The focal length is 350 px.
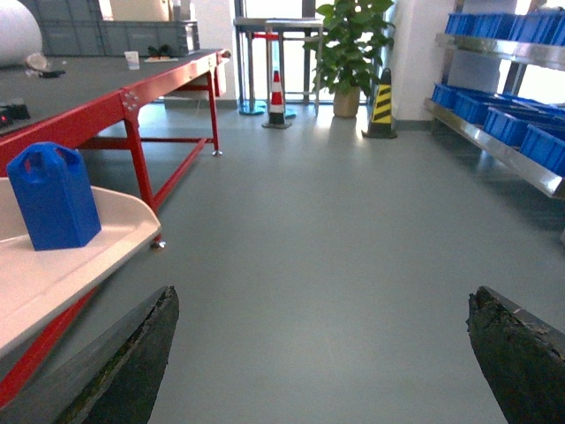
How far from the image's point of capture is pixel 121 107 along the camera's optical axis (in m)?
1.377

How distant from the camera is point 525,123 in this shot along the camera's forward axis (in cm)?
217.7

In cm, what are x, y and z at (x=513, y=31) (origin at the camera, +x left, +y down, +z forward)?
(-145.0, -121.0, 226.4)

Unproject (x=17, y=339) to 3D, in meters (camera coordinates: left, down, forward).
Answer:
(0.176, 0.079, 0.227)

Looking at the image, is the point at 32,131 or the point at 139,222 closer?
the point at 139,222

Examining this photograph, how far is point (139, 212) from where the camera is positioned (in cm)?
35.0

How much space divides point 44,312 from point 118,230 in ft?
0.384

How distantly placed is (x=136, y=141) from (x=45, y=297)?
4.653 ft

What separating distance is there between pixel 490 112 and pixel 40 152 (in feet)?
9.368

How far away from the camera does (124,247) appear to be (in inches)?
12.17

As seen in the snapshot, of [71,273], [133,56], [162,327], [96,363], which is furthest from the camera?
[133,56]

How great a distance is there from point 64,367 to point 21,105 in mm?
1247

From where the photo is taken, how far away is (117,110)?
135.4 centimetres

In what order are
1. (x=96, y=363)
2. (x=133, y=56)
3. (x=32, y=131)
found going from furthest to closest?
(x=133, y=56), (x=32, y=131), (x=96, y=363)

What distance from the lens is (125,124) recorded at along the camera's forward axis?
1477 mm

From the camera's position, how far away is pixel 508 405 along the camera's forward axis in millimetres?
85

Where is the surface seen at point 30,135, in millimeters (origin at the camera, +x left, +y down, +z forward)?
(706, -227, 958)

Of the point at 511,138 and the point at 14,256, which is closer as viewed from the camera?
the point at 14,256

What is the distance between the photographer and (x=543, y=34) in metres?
1.986

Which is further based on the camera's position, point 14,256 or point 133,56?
point 133,56

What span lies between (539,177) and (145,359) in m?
2.354

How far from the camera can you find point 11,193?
1.067 feet

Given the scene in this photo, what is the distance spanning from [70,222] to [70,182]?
0.035m
